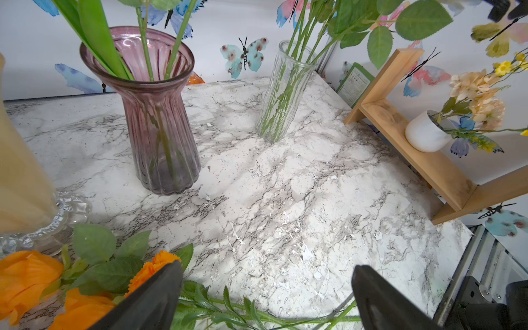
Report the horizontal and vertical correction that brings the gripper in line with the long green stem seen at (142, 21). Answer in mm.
129 to the left; 129 up

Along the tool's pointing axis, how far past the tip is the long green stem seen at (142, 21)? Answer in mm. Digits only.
173

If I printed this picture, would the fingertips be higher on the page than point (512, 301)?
yes

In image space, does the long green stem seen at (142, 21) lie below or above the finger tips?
above

